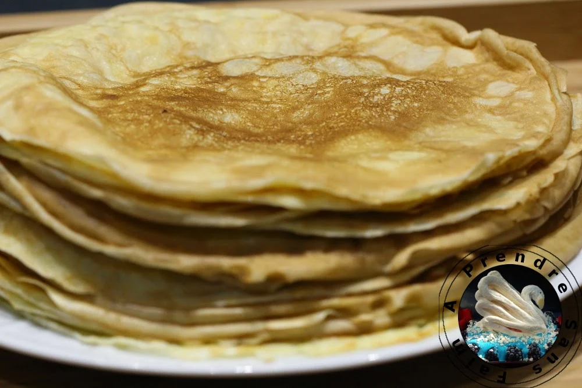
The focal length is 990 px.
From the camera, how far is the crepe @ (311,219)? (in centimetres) 39
